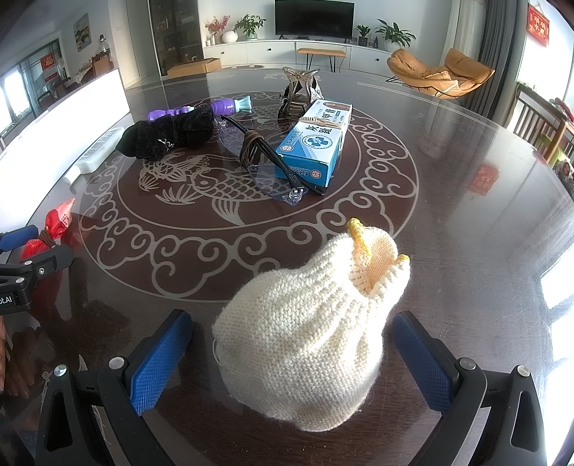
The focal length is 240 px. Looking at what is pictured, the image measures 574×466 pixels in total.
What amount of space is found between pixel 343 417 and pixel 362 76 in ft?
9.722

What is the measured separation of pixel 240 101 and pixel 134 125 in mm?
128

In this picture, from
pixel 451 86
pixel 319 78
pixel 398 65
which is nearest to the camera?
pixel 319 78

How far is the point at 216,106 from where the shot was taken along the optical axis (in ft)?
0.782

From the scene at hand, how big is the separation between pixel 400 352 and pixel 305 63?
9.783 ft

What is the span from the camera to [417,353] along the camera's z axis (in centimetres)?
7.8

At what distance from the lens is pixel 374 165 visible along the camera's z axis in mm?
201

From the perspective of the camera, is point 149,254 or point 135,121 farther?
point 135,121

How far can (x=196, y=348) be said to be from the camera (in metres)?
0.105

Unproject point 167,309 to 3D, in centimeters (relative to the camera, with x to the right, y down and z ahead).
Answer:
(-6.9, 4.3, 11.8)

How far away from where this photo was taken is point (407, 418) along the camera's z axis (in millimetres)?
79

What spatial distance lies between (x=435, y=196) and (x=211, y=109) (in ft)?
0.730

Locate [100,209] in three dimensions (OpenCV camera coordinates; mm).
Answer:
(-178, -25, 173)

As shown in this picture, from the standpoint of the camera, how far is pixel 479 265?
0.132 metres

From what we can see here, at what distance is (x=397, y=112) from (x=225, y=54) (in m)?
3.098

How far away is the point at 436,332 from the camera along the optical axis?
106 millimetres

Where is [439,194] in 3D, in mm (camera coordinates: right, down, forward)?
(136, -36, 179)

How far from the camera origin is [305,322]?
8.2 centimetres

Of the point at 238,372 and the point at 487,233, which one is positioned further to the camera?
the point at 487,233

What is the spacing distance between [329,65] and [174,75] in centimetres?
188.8

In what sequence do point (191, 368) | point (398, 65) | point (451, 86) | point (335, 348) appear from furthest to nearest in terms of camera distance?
point (398, 65)
point (451, 86)
point (191, 368)
point (335, 348)

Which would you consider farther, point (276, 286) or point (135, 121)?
point (135, 121)

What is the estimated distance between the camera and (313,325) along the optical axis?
0.268 feet
